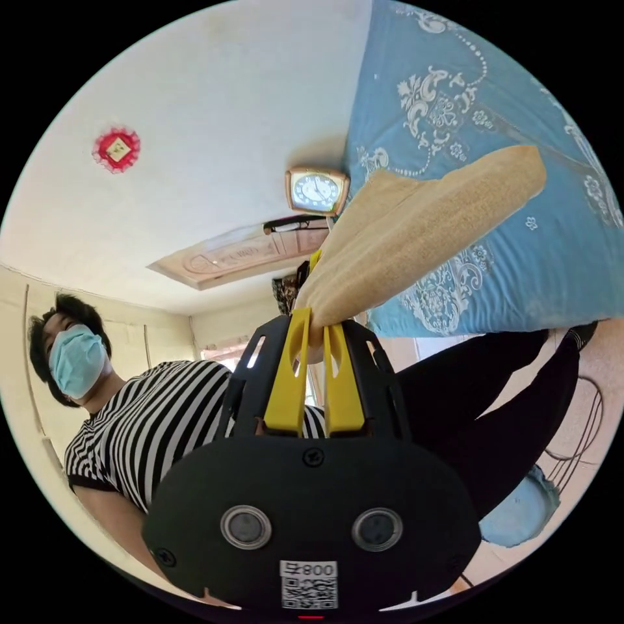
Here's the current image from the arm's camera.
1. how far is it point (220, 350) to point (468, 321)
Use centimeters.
Approx. 333.3 centimeters
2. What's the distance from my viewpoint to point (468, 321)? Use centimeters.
Approx. 30.5 centimeters
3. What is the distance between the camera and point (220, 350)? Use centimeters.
Approx. 293.3 centimeters
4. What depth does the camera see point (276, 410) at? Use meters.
Approx. 0.064 meters
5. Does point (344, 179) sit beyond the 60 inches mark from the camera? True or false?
False
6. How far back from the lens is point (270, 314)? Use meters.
Approx. 3.001 meters
